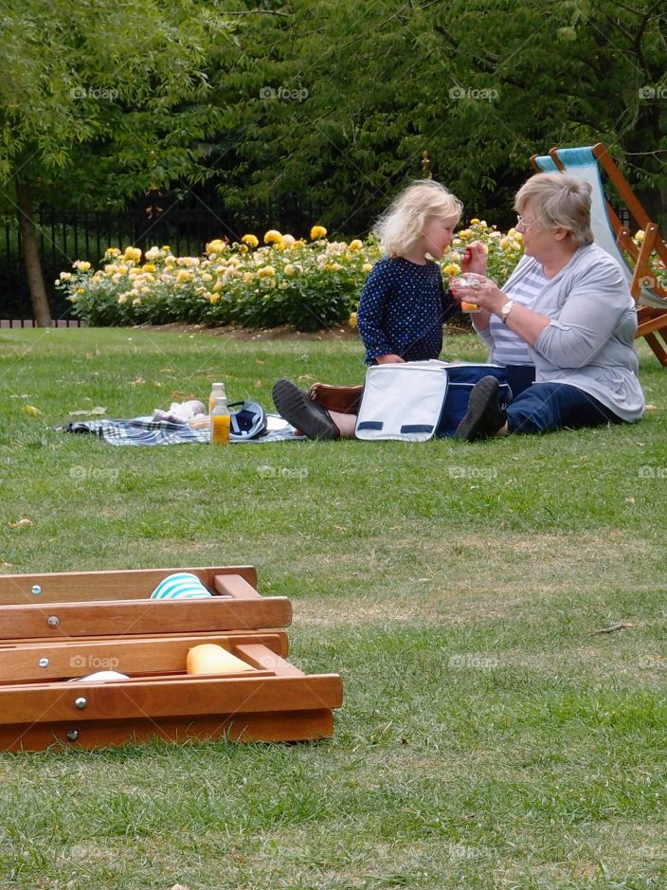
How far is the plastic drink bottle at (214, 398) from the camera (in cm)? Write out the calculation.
Edge pixels: (217, 382), (211, 415)
True size ≈ 16.3 cm
Size in the image = √((217 − 211)² + (415 − 382)²) = 34 px
Focal length ≈ 2840 px
Depth = focal length × true size / size in the image = 2840 × 16.3 / 34 = 1361.5 cm
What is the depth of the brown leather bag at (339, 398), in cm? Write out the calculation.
Edge pixels: (308, 393), (361, 396)
True size ≈ 27.3 cm
Size in the image = √((361 − 308)² + (396 − 393)²) = 53 px
Depth = focal length × true size / size in the image = 2840 × 27.3 / 53 = 1462.9 cm
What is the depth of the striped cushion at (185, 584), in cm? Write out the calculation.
Edge pixels: (150, 597), (212, 595)
True size ≈ 16.5 cm
Size in the image = √((212 − 150)² + (597 − 595)²) = 62 px
Depth = focal length × true size / size in the image = 2840 × 16.5 / 62 = 755.8 cm
